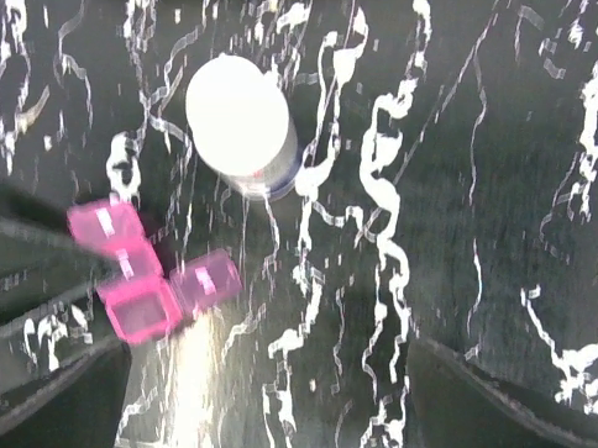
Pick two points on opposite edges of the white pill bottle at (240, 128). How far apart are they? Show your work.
Actual size ≈ 5.1 cm
Edges: (193, 143), (289, 114)
Size in the image = √((289 - 193)² + (143 - 114)²) = 100 px
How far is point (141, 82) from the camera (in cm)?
32.9
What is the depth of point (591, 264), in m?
0.27
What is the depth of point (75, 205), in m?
0.33
